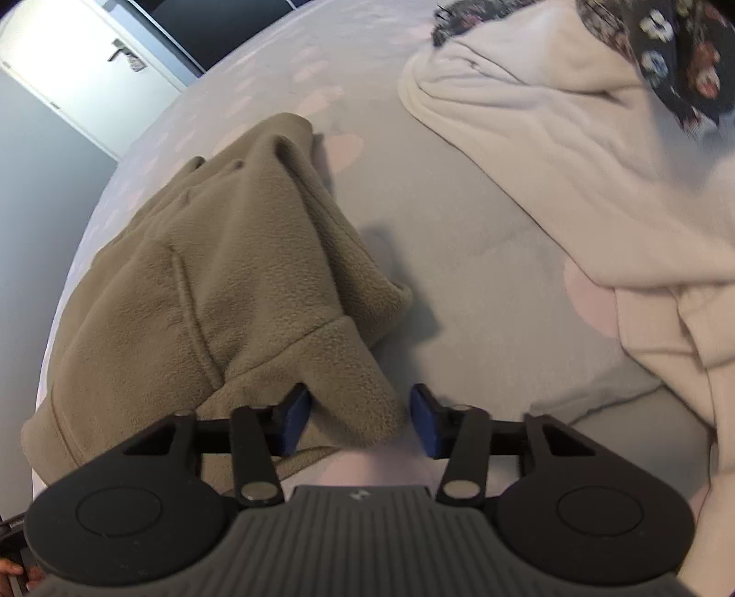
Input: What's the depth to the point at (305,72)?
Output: around 484 mm
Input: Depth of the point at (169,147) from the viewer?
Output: around 698 mm
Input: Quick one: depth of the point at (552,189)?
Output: around 183 mm
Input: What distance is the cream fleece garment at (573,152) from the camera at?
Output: around 175 mm
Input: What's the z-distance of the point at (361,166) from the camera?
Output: around 289 mm
